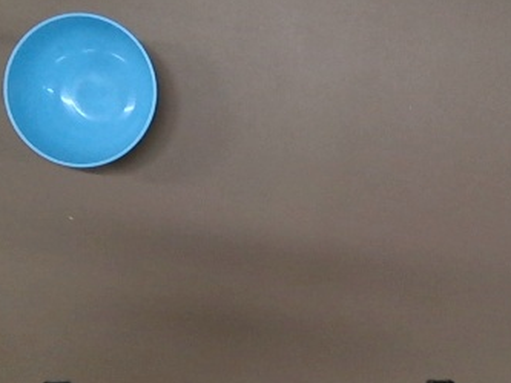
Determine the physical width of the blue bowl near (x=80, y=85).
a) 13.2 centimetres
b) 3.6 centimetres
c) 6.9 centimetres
a
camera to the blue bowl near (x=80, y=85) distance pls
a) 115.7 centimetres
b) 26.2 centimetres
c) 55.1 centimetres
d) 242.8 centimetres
c
